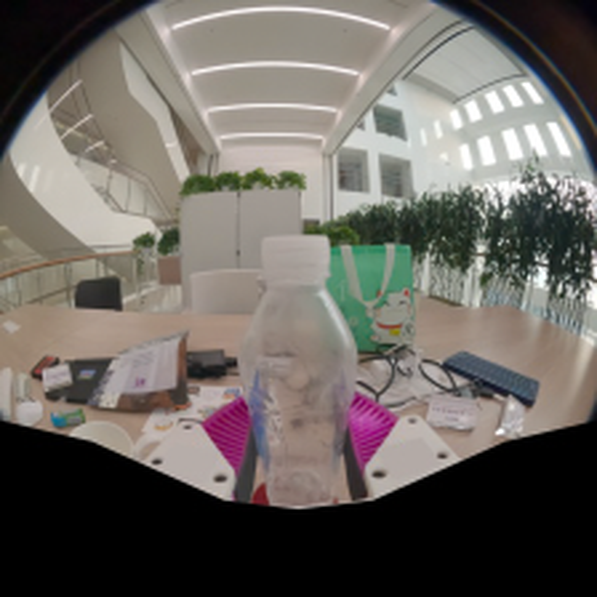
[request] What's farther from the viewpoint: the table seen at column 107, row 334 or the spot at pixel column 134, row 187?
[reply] The spot at pixel column 134, row 187.
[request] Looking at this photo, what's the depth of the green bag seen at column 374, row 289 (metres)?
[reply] 0.514 metres.
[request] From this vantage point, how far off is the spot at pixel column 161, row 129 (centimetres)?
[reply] 367.3 centimetres.
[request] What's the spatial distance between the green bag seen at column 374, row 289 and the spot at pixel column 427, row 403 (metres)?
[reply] 0.282 metres.
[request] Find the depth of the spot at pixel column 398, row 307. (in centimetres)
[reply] 50.5 centimetres.
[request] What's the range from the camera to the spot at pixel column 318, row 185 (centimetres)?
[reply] 679.2 centimetres.
